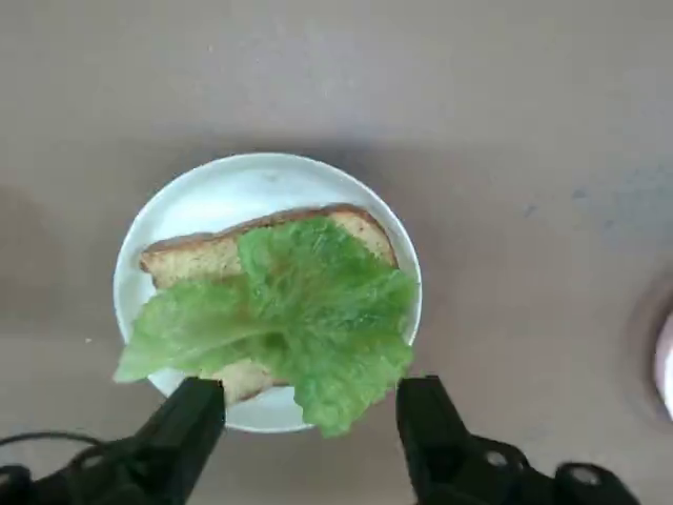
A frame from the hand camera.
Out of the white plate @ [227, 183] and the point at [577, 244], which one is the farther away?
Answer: The point at [577, 244]
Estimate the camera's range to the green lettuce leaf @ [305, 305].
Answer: 8.9 inches
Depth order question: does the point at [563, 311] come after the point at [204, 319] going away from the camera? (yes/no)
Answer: Yes
